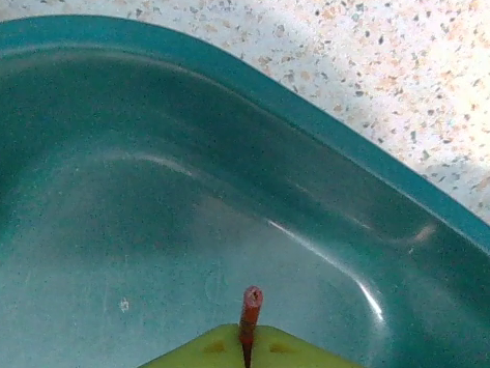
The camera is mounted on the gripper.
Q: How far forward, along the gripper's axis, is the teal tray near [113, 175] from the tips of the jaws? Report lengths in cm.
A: 4.5 cm
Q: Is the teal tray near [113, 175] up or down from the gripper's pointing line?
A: Up
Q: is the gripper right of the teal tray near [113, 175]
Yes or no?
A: Yes
